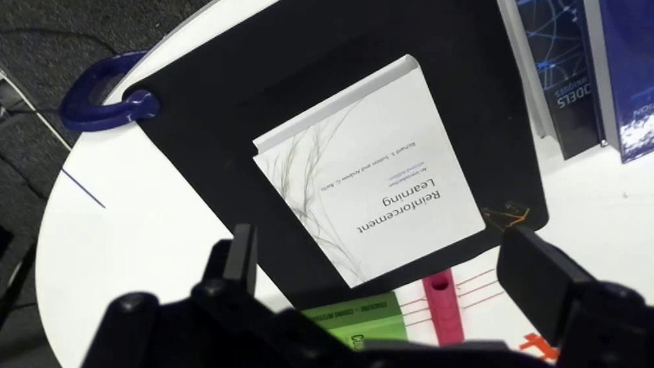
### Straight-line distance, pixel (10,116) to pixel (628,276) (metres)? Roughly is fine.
approx. 1.48m

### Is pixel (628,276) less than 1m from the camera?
yes

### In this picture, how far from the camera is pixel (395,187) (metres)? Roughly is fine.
approx. 0.51m

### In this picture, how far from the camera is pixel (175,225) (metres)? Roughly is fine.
approx. 0.54m

